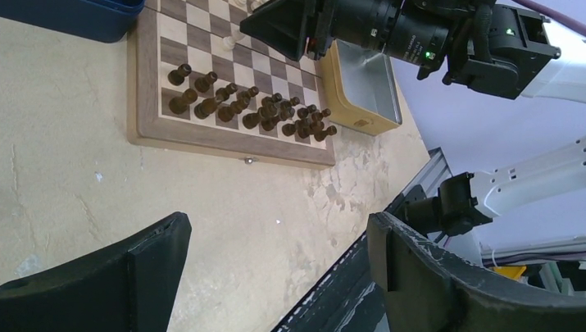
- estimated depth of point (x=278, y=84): 18.9 inches.
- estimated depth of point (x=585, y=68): 12.1 inches.
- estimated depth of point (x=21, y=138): 11.1 inches.
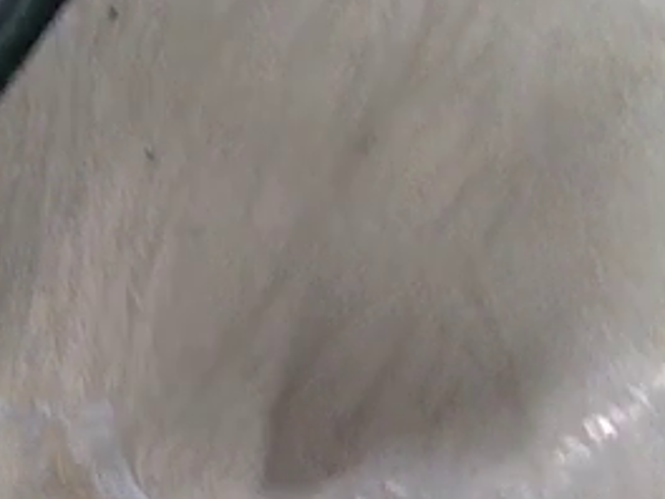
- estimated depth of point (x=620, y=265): 5.5 inches.
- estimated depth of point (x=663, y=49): 5.2 inches.
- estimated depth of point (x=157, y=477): 6.3 inches.
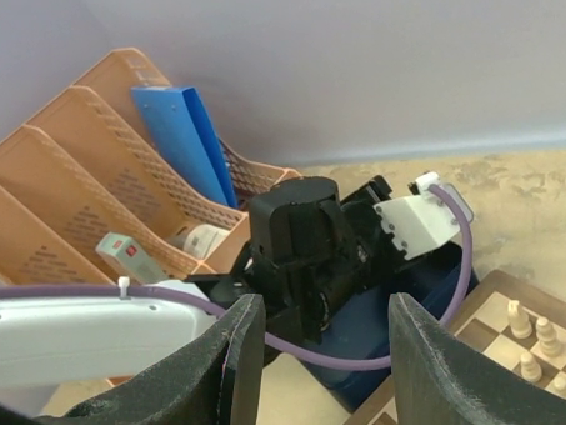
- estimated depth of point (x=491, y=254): 21.7 inches.
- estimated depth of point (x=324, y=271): 17.6 inches.
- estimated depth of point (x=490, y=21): 22.8 inches.
